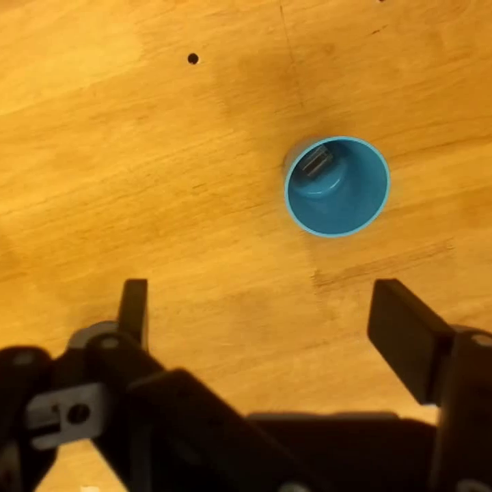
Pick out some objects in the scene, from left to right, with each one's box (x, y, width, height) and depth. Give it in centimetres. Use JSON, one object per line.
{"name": "blue plastic cup", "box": [284, 136, 106, 101], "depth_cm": 43.0}
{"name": "small dark metallic object", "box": [297, 145, 37, 35], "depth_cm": 45.3}

